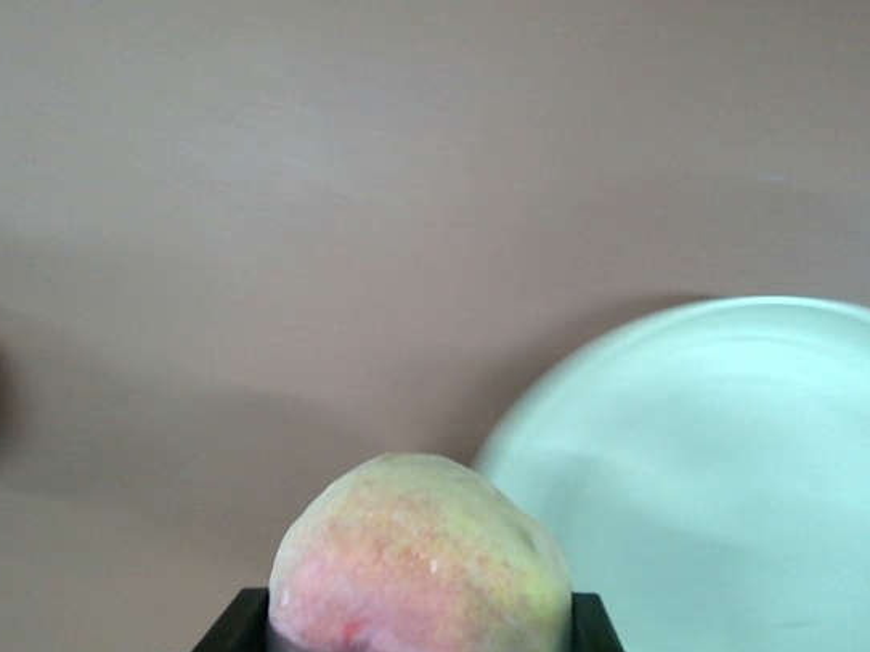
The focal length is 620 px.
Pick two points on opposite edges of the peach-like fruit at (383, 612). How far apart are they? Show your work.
True size ≈ 6.7 cm
Opposite edges: (268, 612), (570, 612)
Size in pixels = 570 - 268 = 302 px
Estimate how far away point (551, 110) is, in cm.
23.9
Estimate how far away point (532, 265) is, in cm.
24.8
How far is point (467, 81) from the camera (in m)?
0.239
